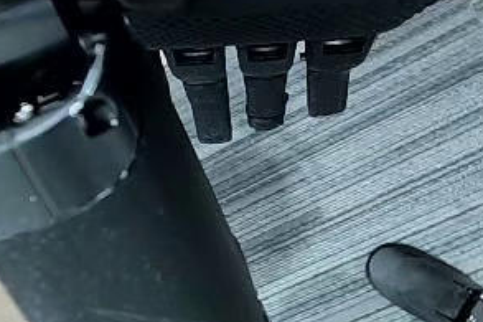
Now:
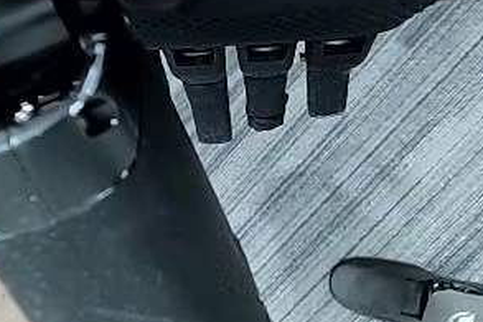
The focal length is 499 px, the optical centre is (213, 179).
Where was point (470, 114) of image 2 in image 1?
out of view
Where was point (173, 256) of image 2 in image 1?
on the gripper
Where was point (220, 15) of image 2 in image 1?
on the gripper
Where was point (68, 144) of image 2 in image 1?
on the gripper
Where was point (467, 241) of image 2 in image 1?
out of view
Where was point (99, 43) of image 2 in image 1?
on the gripper
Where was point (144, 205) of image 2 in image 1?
on the gripper
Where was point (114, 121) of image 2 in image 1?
on the gripper
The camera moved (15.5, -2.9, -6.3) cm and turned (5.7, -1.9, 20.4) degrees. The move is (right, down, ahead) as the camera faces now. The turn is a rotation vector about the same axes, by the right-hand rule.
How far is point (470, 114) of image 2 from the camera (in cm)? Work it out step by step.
In image 1: out of view, so can't triangulate
Depth: about 56.2 cm
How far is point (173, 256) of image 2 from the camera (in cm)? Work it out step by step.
In image 1: it moves with the camera, so can't triangulate
Depth: about 6.9 cm
